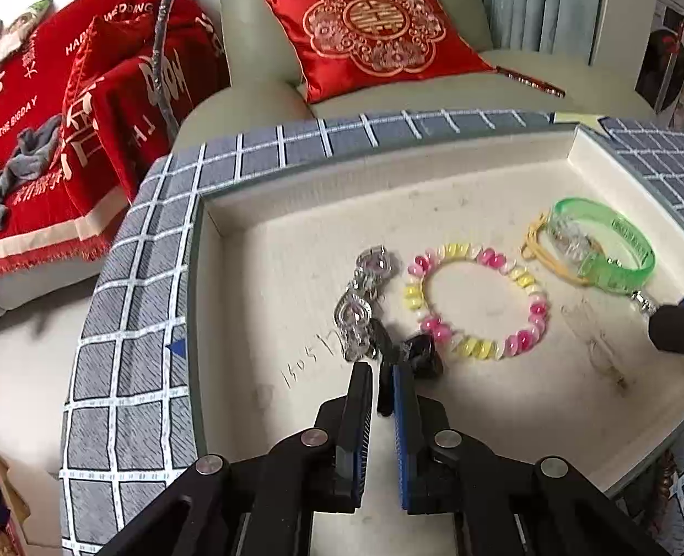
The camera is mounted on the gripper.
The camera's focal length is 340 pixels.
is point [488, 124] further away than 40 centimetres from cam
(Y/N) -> N
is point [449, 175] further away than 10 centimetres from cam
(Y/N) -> Y
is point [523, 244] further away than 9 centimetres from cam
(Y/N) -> Y
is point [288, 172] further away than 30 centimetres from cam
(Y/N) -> N
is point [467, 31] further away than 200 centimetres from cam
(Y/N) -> N
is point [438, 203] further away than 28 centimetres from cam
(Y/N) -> N
